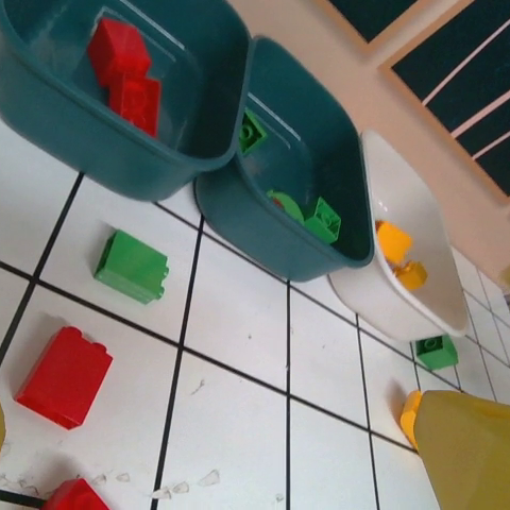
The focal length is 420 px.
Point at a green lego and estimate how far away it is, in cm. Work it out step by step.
Position in the image: (131, 266)
Endpoints: (103, 252), (162, 281)
Span in pixels = √((162 − 103)² + (281 − 252)²) = 66 px
True span ≈ 4.0 cm
Depth = focal length × true span / span in pixels = 420 × 4.0 / 66 = 25.5 cm
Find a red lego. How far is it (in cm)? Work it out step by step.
Position in the image: (60, 388)
Endpoints: (45, 416), (89, 341)
Span in pixels = √((89 − 45)² + (416 − 341)²) = 87 px
True span ≈ 4.0 cm
Depth = focal length × true span / span in pixels = 420 × 4.0 / 87 = 19.3 cm
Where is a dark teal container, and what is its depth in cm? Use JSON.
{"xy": [48, 95], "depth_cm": 22.4}
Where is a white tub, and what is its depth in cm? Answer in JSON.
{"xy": [425, 312], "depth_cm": 37.9}
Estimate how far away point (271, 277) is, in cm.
36.3
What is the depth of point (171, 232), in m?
0.31
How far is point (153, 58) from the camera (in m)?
0.39
